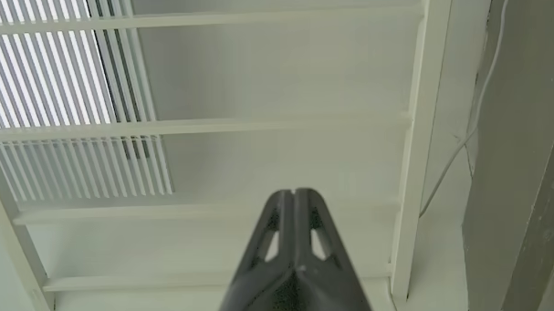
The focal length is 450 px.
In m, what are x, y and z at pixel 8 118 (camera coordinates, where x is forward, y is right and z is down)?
(0.918, -0.551, -0.077)

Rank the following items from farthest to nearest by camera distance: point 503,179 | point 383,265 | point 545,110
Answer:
1. point 383,265
2. point 503,179
3. point 545,110

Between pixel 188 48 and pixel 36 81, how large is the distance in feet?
1.034

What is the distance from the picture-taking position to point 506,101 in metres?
0.846

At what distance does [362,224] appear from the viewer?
108.7 cm

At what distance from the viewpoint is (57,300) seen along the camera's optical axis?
108.9 centimetres

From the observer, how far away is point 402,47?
3.294 feet

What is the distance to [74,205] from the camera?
1.070 m

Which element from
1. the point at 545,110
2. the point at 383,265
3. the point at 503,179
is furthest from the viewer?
the point at 383,265

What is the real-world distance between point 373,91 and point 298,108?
180mm

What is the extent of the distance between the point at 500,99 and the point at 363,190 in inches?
15.67

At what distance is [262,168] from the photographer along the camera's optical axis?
1.127 metres

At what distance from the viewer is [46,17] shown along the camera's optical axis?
0.816 meters

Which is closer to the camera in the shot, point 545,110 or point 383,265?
point 545,110

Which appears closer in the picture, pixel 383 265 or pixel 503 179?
pixel 503 179

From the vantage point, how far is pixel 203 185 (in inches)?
45.05

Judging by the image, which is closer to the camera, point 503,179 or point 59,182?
point 503,179

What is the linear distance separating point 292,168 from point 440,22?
520 millimetres

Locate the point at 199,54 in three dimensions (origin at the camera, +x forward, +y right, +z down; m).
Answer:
(1.010, -0.172, -0.227)

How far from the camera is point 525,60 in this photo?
2.538 ft

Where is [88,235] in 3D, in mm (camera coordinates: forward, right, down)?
(1091, -458, 197)

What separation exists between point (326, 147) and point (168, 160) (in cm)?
39.3

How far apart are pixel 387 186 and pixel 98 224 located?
730 mm
